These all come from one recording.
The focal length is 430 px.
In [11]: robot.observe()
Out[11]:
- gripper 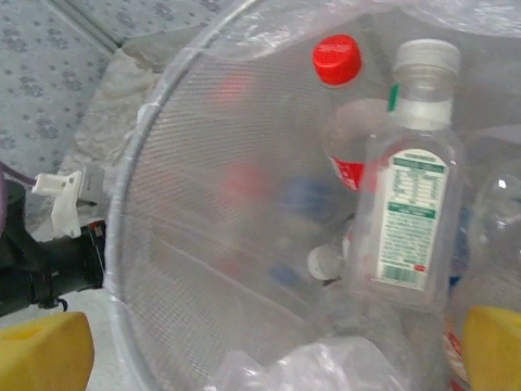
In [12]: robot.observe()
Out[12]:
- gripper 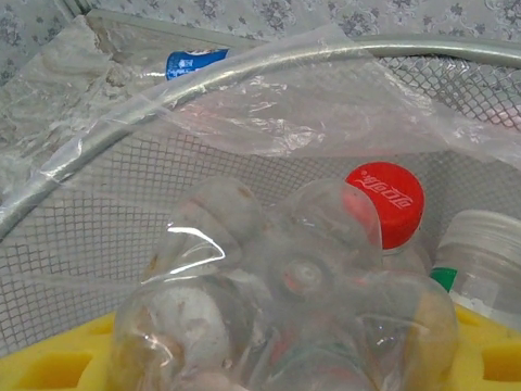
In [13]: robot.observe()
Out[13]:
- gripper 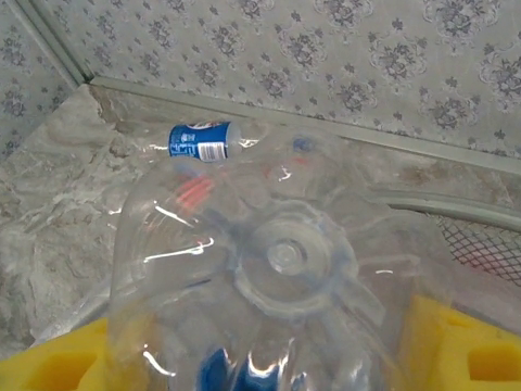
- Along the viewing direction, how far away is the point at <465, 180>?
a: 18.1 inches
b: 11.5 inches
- a
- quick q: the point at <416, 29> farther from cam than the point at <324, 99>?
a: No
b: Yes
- a
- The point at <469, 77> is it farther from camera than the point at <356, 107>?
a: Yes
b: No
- b
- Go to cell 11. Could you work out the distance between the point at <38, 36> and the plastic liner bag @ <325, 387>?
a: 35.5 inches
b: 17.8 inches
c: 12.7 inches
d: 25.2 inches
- a
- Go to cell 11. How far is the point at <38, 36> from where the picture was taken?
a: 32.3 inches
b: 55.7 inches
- a
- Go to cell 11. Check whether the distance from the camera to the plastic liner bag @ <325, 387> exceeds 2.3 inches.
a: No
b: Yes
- b
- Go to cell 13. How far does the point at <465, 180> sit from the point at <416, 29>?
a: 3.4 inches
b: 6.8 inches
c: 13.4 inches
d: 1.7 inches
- b
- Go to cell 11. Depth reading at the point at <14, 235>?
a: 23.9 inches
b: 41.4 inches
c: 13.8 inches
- c
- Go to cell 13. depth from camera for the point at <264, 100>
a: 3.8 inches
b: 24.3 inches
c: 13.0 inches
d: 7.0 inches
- b
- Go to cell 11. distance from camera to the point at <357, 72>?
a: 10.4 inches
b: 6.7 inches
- a
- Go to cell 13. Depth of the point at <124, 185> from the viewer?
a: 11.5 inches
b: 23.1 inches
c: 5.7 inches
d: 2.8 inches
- b
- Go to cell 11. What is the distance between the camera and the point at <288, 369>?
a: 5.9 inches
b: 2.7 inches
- a
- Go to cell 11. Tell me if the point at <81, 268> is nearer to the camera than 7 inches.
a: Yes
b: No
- b
